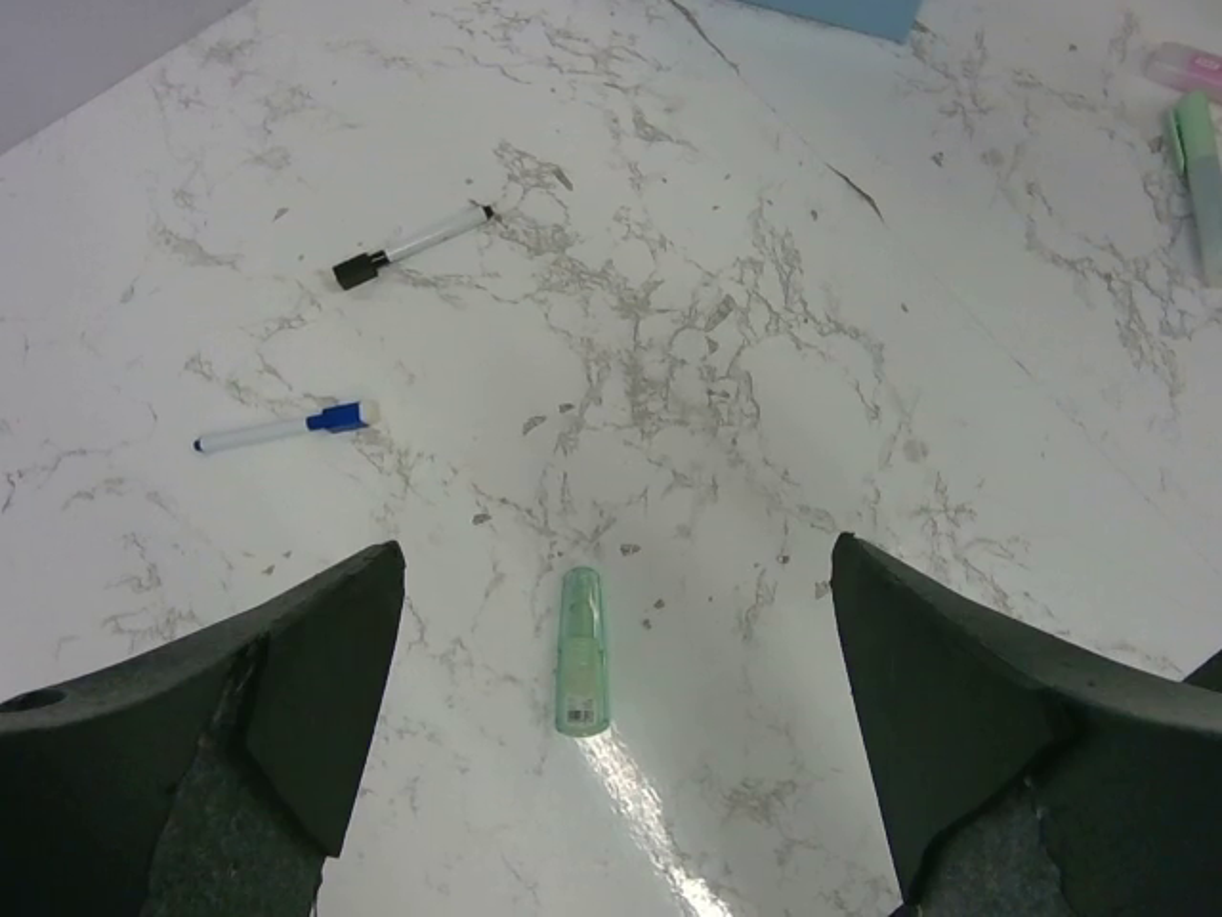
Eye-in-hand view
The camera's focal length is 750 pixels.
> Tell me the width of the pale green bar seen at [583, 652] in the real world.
25 millimeters.
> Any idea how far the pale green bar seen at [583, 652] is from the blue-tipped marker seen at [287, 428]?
223 millimeters.
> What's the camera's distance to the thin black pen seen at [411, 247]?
464 millimeters.
